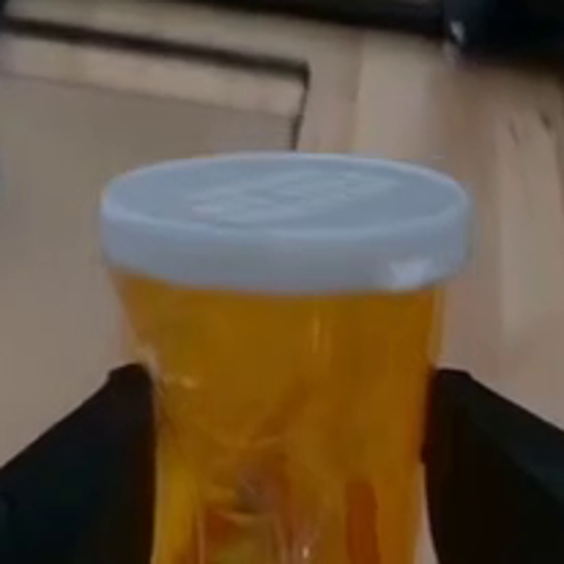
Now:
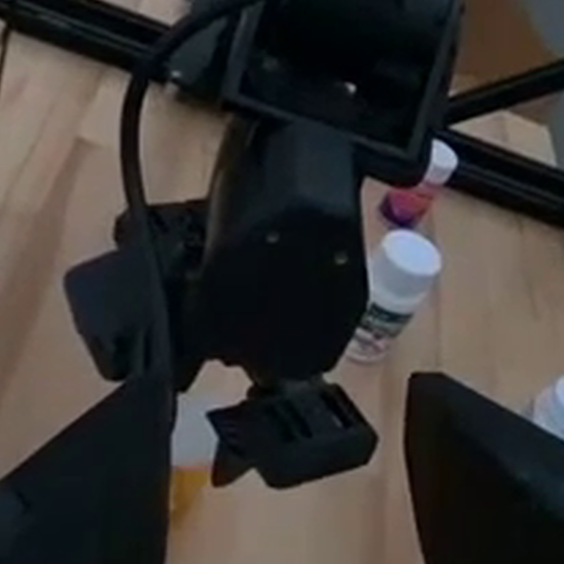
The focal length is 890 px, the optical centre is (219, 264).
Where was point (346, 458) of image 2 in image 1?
out of view
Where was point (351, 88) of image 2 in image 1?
out of view
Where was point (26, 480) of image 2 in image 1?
on the gripper
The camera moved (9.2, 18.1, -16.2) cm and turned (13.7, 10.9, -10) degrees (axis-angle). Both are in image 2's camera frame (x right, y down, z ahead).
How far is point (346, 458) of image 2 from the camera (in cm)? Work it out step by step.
Same point in image 1: out of view, so can't triangulate
Depth ≈ 38.5 cm
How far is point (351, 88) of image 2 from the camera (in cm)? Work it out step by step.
Same point in image 1: out of view, so can't triangulate
Depth ≈ 33.7 cm
